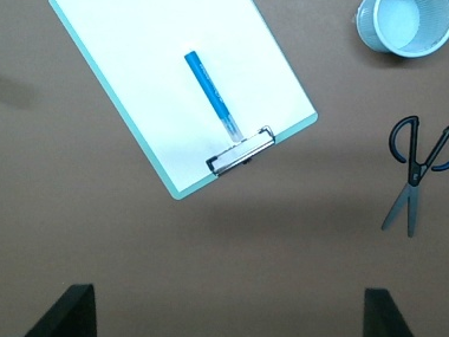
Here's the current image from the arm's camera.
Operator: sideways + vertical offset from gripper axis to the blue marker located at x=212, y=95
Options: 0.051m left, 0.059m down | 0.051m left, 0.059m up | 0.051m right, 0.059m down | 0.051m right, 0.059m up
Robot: 0.051m left, 0.059m up
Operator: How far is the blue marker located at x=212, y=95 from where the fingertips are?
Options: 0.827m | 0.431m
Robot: 0.431m
